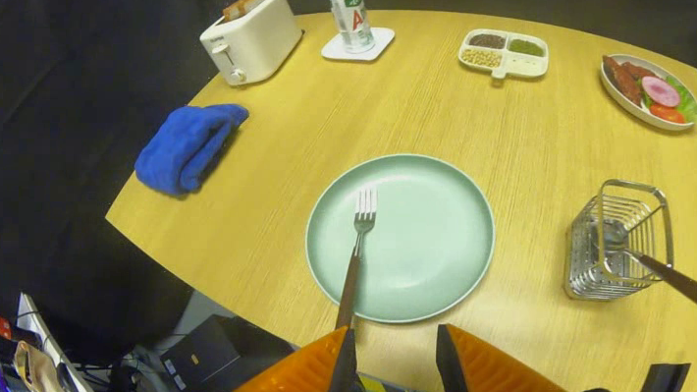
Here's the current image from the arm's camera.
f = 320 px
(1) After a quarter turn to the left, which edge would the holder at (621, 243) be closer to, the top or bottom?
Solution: top
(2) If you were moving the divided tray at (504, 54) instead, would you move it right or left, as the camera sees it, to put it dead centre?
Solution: left
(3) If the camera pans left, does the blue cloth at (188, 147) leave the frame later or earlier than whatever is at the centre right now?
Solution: later
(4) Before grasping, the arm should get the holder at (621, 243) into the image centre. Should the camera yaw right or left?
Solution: right
